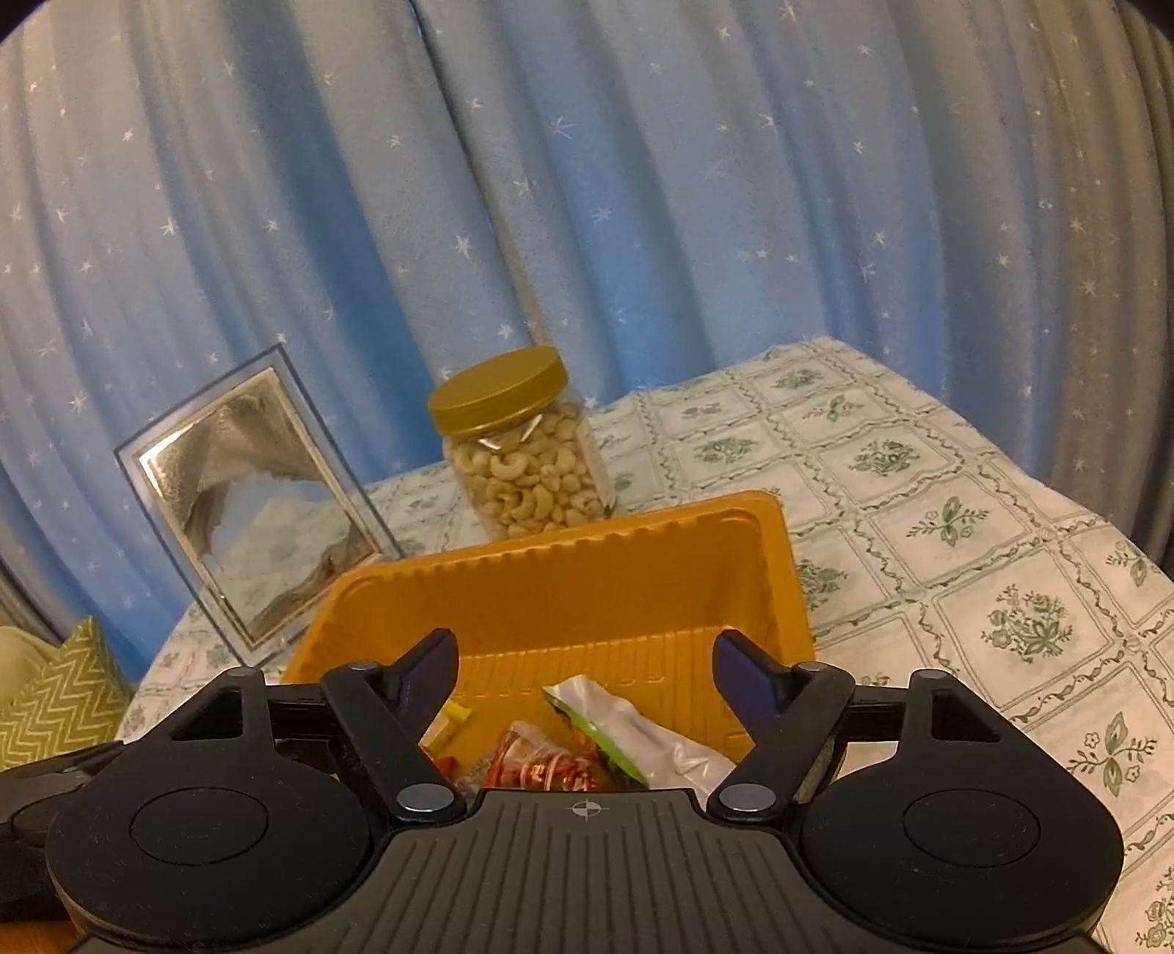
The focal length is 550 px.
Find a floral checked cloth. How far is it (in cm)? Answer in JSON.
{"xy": [931, 555], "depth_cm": 26.8}
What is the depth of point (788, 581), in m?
0.211
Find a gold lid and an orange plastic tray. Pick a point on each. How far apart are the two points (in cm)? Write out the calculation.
Gold lid: at (499, 392), depth ≈ 32.4 cm
Orange plastic tray: at (625, 601), depth ≈ 29.1 cm
Offset in the image plane ≈ 14.0 cm
Depth offset = 32.4 − 29.1 = 3.3 cm
Straight-line distance = √(offset in the image plane² + depth offset²) = √(14.0² + 3.3²) = 14.4 cm
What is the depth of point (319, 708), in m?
0.079
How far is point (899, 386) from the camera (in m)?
0.425
